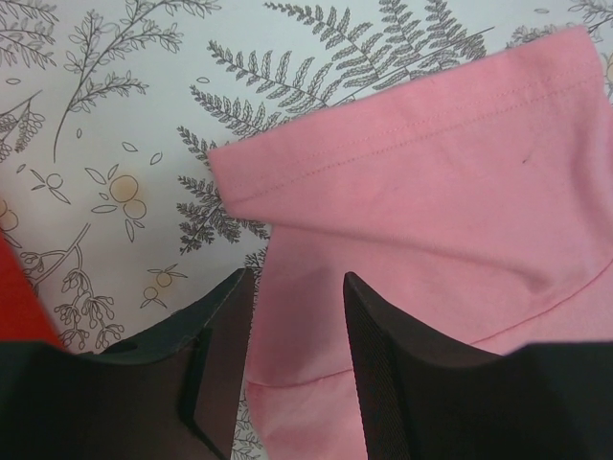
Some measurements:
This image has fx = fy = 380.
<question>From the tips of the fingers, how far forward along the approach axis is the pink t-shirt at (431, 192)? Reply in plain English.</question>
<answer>Along the tool axis, the pink t-shirt at (431, 192) sits beyond the tool tip by 3.8 cm.</answer>
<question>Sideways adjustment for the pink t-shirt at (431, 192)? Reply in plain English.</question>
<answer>Lining my fingers up with the pink t-shirt at (431, 192) takes a sideways move of 5.9 cm right.</answer>
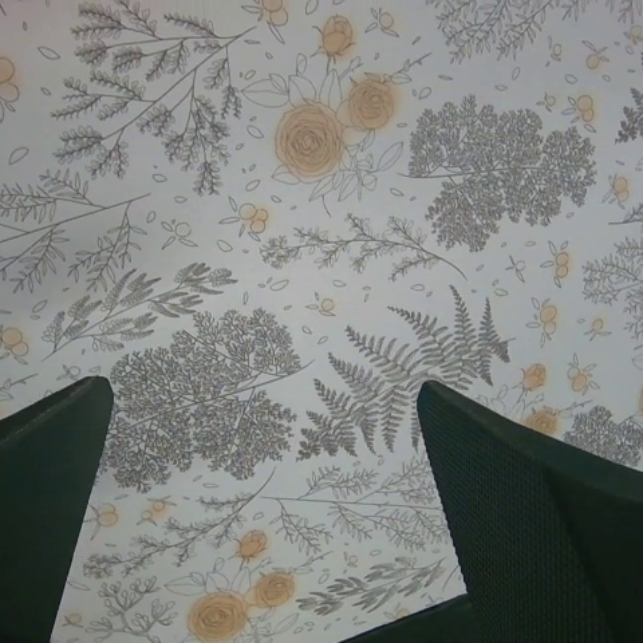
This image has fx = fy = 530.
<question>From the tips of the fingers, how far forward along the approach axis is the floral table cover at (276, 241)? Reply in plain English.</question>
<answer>Along the tool axis, the floral table cover at (276, 241) sits beyond the tool tip by 14.4 cm.</answer>
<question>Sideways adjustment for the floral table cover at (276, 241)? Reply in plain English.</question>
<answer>Lining my fingers up with the floral table cover at (276, 241) takes a sideways move of 0.7 cm right.</answer>
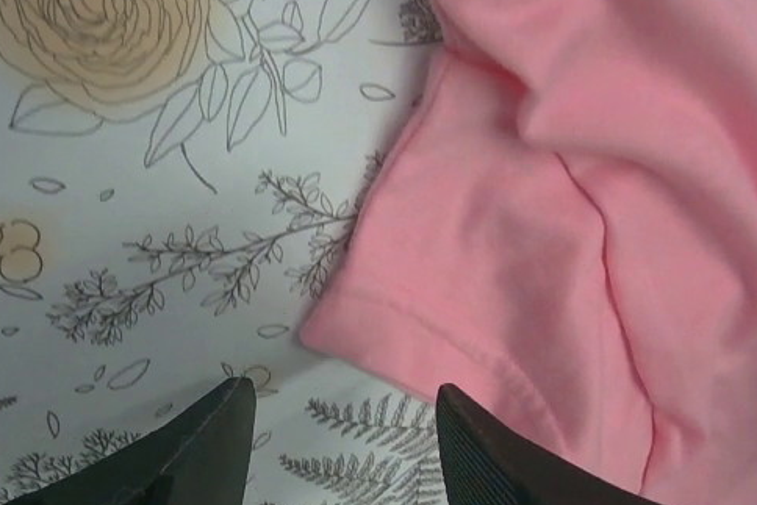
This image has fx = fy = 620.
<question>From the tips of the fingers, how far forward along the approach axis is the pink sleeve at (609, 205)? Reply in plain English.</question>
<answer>Along the tool axis, the pink sleeve at (609, 205) sits beyond the tool tip by 4.4 cm.</answer>
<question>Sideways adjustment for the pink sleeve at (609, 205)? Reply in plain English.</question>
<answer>Lining my fingers up with the pink sleeve at (609, 205) takes a sideways move of 7.0 cm right.</answer>
